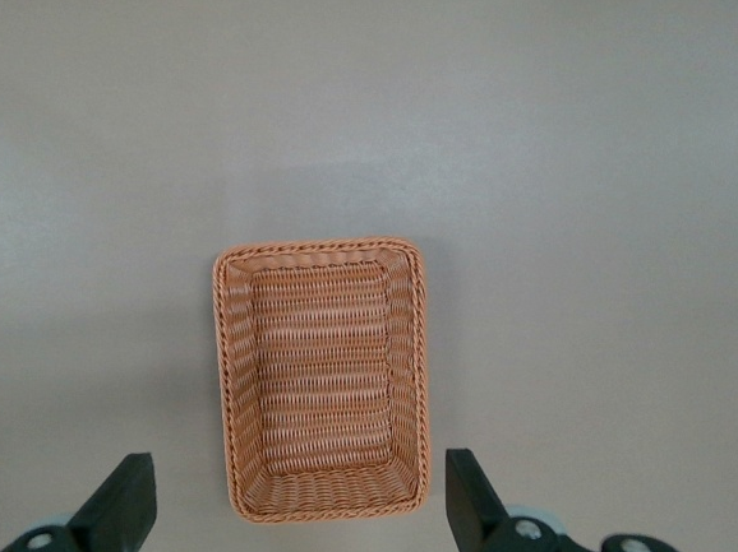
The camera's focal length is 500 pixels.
estimated width of the basket at (x=321, y=319): 238 mm
the basket at (x=321, y=319) distance to camera: 629 mm
